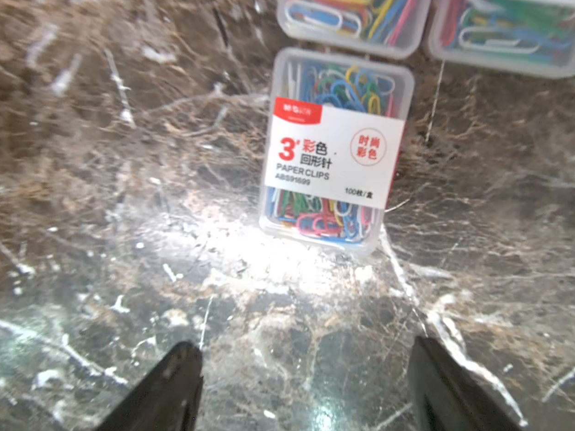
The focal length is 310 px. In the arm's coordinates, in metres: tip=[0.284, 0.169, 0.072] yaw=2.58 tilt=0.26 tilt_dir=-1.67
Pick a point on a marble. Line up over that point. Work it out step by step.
Marble: at (90, 35)
Going straight down, the gripper lands at: (322, 258)
Error right in the image ≈ -0.108 m
Error up in the image ≈ 0.099 m
Image right, in the arm's axes = (cos(yaw), sin(yaw)) = (cos(2.58), sin(2.58)) = (-0.846, 0.533)
Image up, in the arm's axes = (-sin(yaw), cos(yaw)) = (-0.533, -0.846)
Move = error right × image right + error up × image up = -0.108 × (-0.846, 0.533) + 0.099 × (-0.533, -0.846) = (0.039, -0.141) m
Goal = tip + move = (0.284, 0.169) + (0.039, -0.141) = (0.323, 0.028) m
Length of the move = √(0.039² + (-0.141)²) = 0.146 m
Lined up to begin with (within 0.02 m)? 0.146 ≥ 0.02, so no
